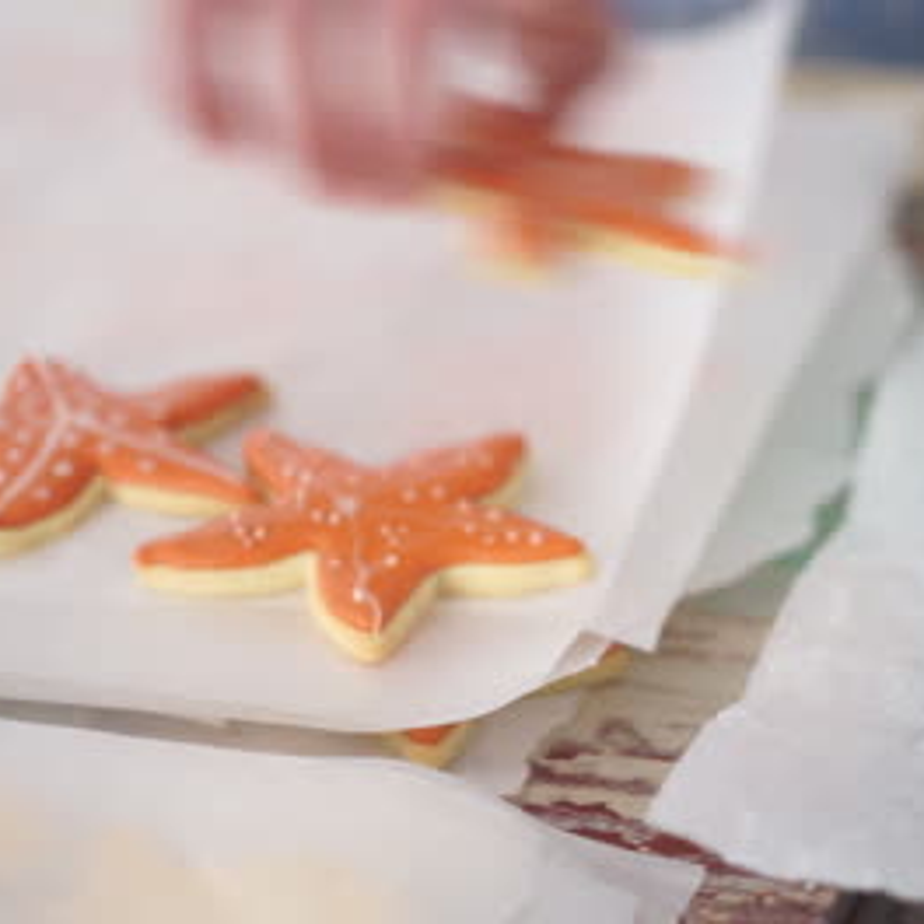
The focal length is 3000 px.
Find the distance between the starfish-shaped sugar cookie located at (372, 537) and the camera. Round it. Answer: 57 centimeters
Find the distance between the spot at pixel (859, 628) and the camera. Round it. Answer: 56 centimeters
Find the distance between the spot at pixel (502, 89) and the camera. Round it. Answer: 75 centimeters
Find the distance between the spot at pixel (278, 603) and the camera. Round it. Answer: 57 centimeters
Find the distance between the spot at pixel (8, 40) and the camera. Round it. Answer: 83 centimeters
